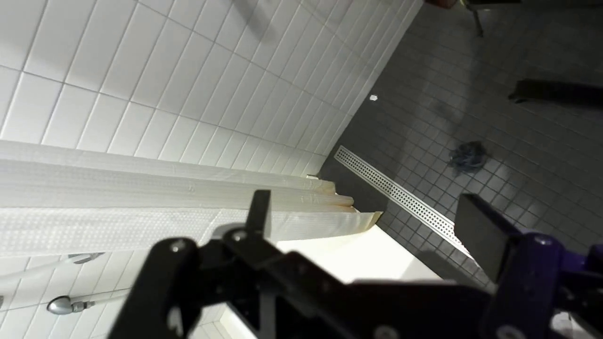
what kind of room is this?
It looks like a tiled bathroom with a shower.
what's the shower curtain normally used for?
keeping water inside the shower
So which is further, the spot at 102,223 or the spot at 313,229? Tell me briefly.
The more distant is the spot at 313,229.
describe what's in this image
A tilted view of a bathroom shower area with white wall tiles, a pale curtain, a shower head and a dark tiled floor, with a black gripper in the foreground.
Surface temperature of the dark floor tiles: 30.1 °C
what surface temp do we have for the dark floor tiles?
The dark floor tiles are at 30.1 °C.
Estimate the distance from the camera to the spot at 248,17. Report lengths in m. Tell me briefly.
0.98 metres from the camera.
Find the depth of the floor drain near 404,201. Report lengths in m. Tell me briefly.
The depth is 1.57 metres.
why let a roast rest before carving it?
Resting lets the juices settle back into the meat so less runs out when you cut it.
